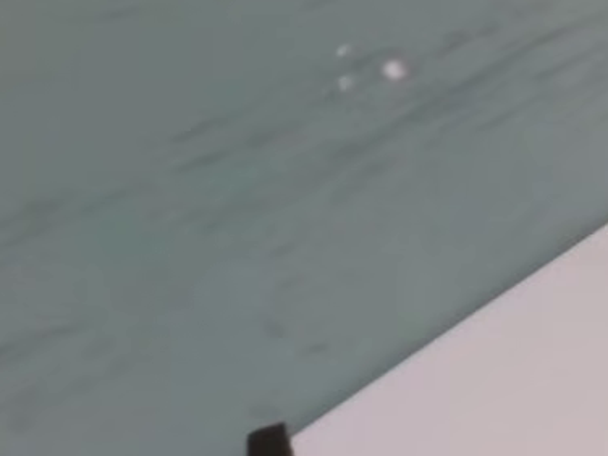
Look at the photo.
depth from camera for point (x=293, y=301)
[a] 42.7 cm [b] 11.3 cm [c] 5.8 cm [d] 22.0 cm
a

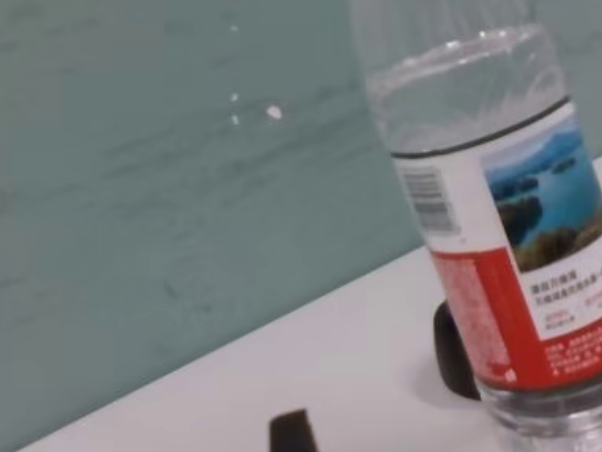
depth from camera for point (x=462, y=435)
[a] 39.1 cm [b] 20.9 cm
a

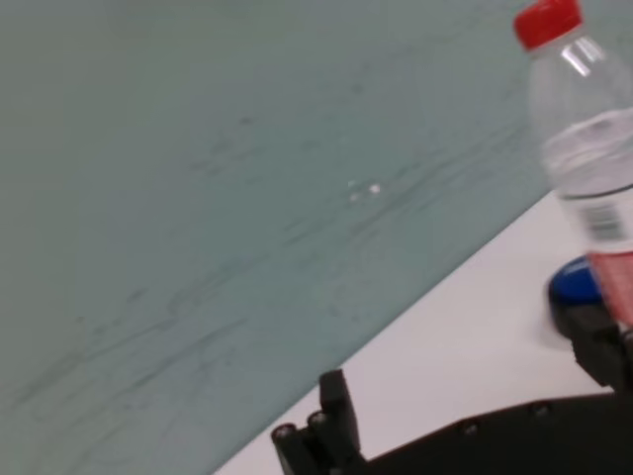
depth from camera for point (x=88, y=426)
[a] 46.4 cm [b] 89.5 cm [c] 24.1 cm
a

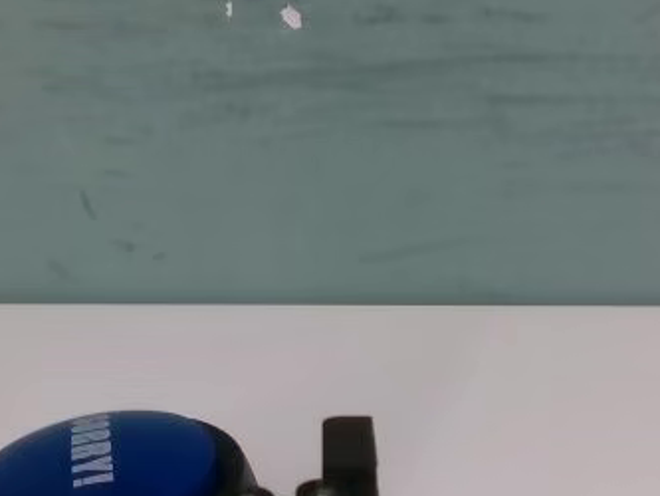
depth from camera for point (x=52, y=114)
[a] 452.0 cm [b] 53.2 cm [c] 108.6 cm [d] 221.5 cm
b

